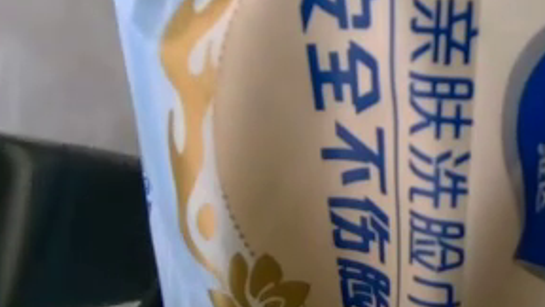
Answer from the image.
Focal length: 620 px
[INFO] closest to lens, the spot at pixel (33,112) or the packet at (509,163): packet at (509,163)
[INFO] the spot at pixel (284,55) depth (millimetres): 55
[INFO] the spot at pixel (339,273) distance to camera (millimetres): 61
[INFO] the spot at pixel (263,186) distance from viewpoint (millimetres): 60
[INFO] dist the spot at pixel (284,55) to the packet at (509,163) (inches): 1
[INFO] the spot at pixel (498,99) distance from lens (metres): 0.05
